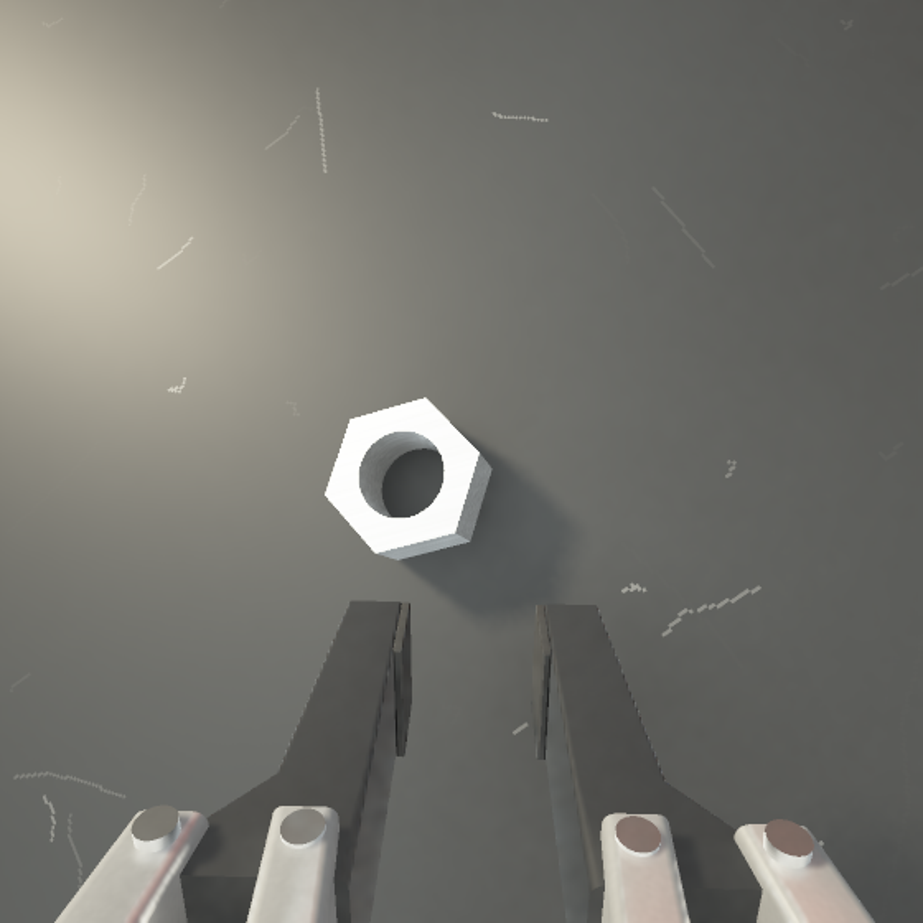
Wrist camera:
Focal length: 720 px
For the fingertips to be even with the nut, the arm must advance 5.6 centimetres.
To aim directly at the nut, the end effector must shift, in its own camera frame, up.
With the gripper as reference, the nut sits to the left.
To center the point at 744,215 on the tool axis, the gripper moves 6.6 centimetres to the right and 7.1 centimetres up.
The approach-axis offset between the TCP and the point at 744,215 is 8.2 centimetres.
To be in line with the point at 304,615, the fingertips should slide 4.2 centimetres to the left.
